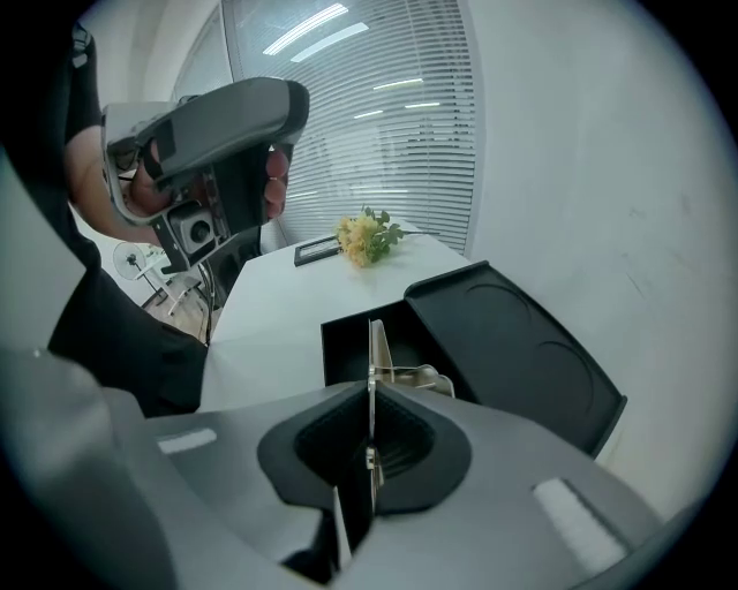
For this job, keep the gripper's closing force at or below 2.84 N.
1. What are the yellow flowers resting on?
The white table
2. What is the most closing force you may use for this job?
2.84 N
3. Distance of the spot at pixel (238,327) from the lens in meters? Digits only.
0.300
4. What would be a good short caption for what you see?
Gripper view of a white tabletop workspace
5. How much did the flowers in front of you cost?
I can't tell the price of the flowers from a photo.
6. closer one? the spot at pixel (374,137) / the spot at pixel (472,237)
spot at pixel (374,137)
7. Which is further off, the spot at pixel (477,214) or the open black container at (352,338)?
spot at pixel (477,214)
